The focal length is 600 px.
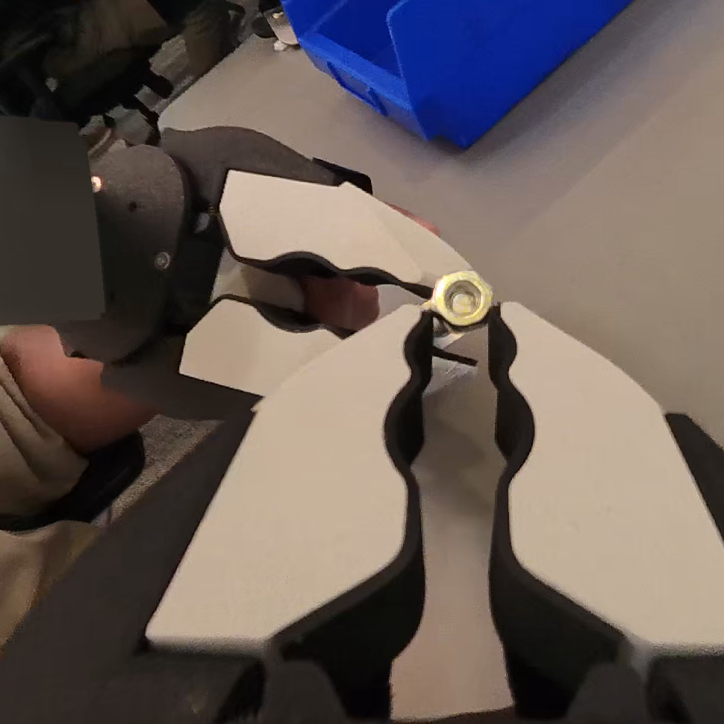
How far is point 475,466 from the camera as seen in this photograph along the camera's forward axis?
264 mm

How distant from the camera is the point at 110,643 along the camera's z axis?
6.8 cm

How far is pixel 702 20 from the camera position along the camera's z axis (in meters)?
0.32

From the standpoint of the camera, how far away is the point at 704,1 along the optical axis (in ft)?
1.07

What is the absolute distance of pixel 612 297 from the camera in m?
0.26

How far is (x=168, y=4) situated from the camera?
85.7 cm

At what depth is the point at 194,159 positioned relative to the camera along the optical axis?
0.21 meters
